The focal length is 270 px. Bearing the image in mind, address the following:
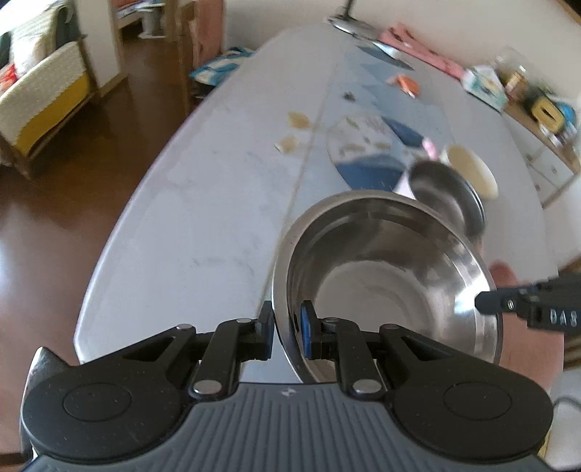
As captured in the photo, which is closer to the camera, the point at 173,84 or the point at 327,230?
the point at 327,230

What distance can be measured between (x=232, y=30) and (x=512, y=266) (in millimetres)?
1401

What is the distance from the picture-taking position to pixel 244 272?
0.277m

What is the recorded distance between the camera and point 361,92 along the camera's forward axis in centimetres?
49.5

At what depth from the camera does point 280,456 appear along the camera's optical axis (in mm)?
39

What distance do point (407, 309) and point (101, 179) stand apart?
58.18 inches

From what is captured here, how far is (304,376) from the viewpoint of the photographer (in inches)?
5.03

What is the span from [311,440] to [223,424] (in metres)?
0.019

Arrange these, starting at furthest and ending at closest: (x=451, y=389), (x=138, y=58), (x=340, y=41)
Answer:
1. (x=138, y=58)
2. (x=340, y=41)
3. (x=451, y=389)

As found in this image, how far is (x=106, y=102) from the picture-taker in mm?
1452

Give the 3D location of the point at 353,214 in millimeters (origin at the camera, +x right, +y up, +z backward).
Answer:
(49, 21, -196)

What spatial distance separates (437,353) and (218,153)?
1.145ft

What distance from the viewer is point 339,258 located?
19.9cm

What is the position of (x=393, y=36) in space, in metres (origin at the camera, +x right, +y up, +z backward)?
(0.404, 0.782, -0.758)

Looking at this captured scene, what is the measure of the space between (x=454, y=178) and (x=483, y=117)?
0.554 metres

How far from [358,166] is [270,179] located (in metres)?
0.134

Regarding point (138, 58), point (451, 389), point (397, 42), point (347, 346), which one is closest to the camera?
point (451, 389)

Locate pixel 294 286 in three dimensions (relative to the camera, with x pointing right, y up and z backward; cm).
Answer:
(0.4, -2.6, -15.9)

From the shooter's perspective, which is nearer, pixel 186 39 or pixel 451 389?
pixel 451 389

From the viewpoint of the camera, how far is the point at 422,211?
0.200 m

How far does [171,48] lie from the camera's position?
193.4 centimetres

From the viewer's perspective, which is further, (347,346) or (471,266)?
(471,266)

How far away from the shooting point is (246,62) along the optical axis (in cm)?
49.2
